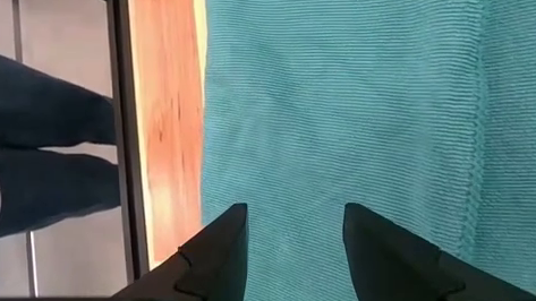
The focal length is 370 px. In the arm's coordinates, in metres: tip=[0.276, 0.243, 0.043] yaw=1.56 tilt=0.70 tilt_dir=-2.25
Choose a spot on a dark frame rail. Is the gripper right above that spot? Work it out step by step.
Dark frame rail: at (119, 112)
Spot straight below the gripper: (348, 209)
Offset right in the picture ≈ -0.146 m
Offset up in the picture ≈ 0.051 m
Picture right, in the arm's axes = (cos(yaw), sin(yaw)) = (cos(1.56), sin(1.56)) = (0.011, 1.000)
Picture up, in the arm's axes = (-sin(yaw), cos(yaw)) = (-1.000, 0.011)
Move = offset right × picture right + offset up × picture up = -0.146 × (0.011, 1.000) + 0.051 × (-1.000, 0.011) = (-0.053, -0.145) m
New position = tip + move = (0.276, 0.243) + (-0.053, -0.145) = (0.223, 0.098) m
Length of the move = √((-0.053)² + (-0.145)²) = 0.154 m
Lined up (within 0.02 m)? 0.154 ≥ 0.02, so no
